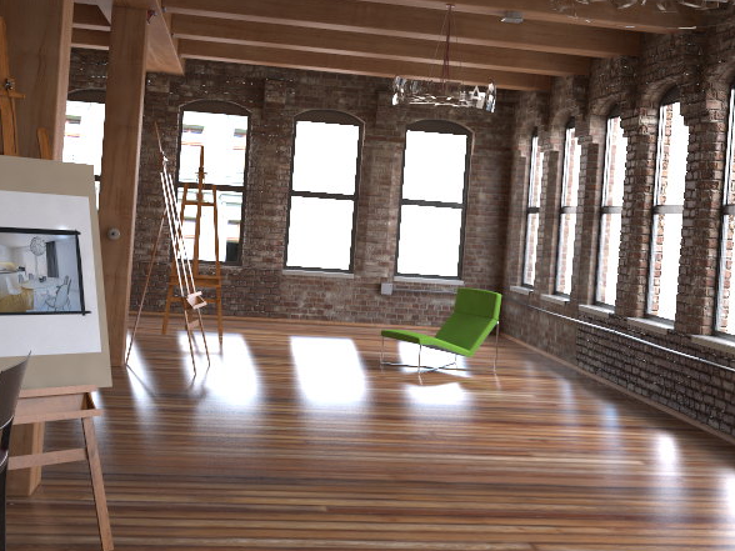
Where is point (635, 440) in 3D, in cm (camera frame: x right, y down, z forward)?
(189, 116, 773)

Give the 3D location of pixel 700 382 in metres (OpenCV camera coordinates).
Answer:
(2.59, 0.84, 8.48)

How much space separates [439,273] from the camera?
15.1 m

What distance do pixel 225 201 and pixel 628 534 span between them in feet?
33.4

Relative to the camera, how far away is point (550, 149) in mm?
13045

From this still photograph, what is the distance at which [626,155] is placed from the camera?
34.1 feet

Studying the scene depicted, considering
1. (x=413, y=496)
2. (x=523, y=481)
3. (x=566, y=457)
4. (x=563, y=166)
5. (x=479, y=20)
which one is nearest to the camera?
(x=413, y=496)

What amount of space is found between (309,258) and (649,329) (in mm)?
6247

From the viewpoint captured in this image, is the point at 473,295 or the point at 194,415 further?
the point at 473,295

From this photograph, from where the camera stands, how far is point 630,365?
1000 centimetres

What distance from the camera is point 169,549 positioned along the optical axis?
4.67m

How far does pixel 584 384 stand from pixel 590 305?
1.29m

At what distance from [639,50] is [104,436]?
20.0 ft

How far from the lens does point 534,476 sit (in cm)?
640

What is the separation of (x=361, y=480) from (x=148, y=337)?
6345mm

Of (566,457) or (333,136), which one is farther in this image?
(333,136)

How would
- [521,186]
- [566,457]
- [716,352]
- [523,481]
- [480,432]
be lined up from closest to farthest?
[523,481] → [566,457] → [480,432] → [716,352] → [521,186]

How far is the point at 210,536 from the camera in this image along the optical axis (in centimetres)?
488

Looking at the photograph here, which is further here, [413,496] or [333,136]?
[333,136]

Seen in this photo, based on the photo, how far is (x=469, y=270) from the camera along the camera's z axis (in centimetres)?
1501

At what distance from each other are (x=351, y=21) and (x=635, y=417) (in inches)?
166

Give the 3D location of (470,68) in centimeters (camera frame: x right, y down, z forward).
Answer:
(121, -244, 1290)

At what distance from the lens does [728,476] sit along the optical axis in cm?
671
